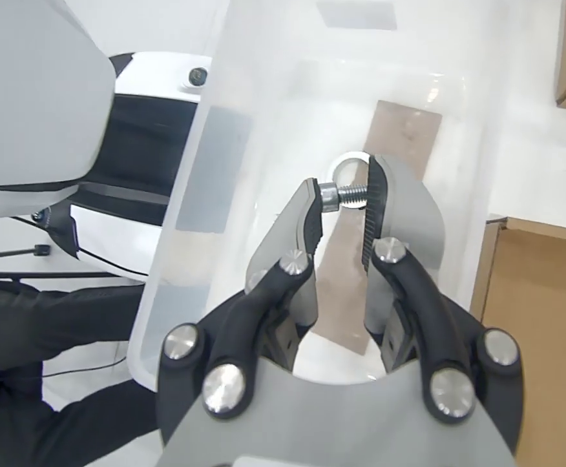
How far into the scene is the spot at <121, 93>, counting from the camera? 82.3 centimeters
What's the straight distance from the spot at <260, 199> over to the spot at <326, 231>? 7.2 centimeters
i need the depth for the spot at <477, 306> 21.5 centimeters
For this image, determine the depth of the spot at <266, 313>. 8.2 centimeters
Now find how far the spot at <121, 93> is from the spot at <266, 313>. 93.8 centimeters
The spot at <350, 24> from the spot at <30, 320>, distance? 90.7 centimeters
